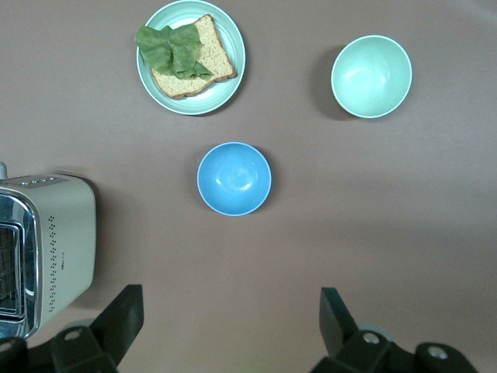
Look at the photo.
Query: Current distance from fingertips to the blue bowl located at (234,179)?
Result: 43.8 cm
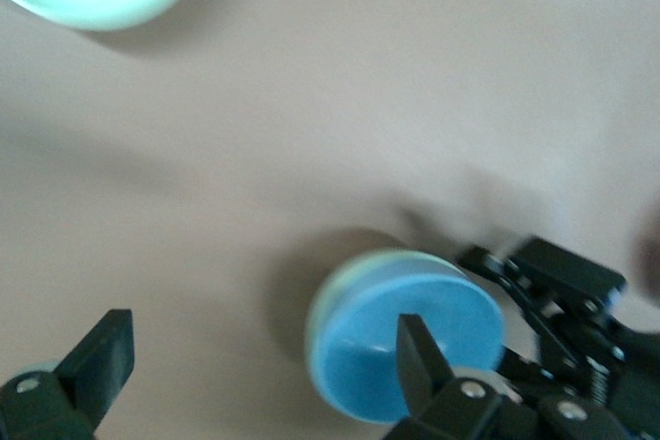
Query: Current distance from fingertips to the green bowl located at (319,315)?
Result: 13.3 cm
